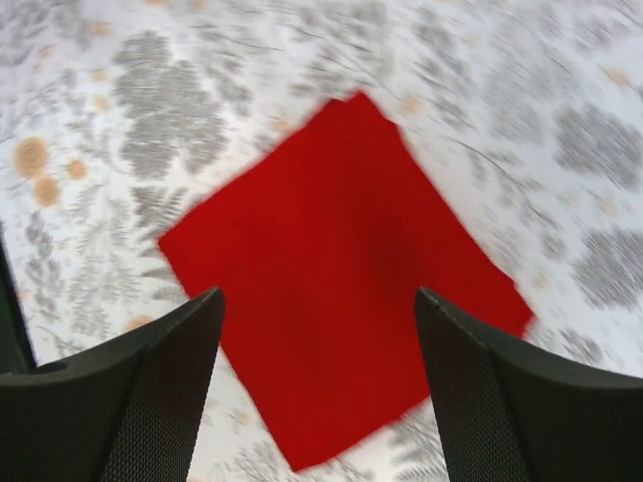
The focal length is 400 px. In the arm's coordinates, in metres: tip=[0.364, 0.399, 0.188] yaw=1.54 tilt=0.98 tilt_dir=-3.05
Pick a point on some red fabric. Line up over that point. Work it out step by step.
Red fabric: at (319, 243)
Where the gripper would land: (358, 289)
Error right in the image ≈ -0.030 m
Error up in the image ≈ 0.036 m
Image right, in the arm's axes = (cos(yaw), sin(yaw)) = (cos(1.54), sin(1.54)) = (0.031, 1.000)
Image up, in the arm's axes = (-sin(yaw), cos(yaw)) = (-1.000, 0.031)
Move = error right * image right + error up * image up = -0.030 * (0.031, 1.000) + 0.036 * (-1.000, 0.031) = (-0.037, -0.029) m
Target = tip + move = (0.364, 0.399) + (-0.037, -0.029) = (0.327, 0.370) m
Distance to move = sqrt((-0.037)^2 + (-0.029)^2) = 0.047 m
Already lined up (within 0.02 m)? 0.047 >= 0.02, so no
